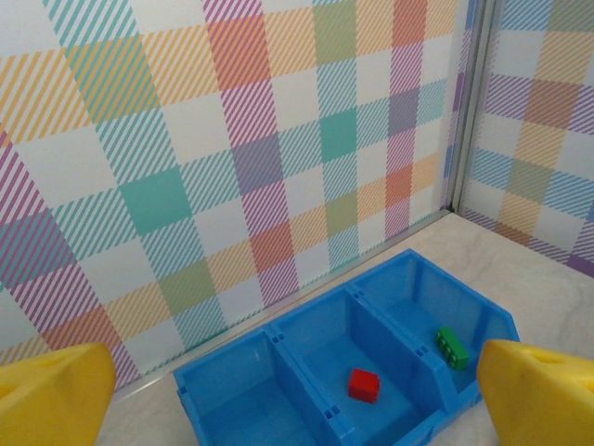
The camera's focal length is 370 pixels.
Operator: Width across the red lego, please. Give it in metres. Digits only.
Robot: 0.046
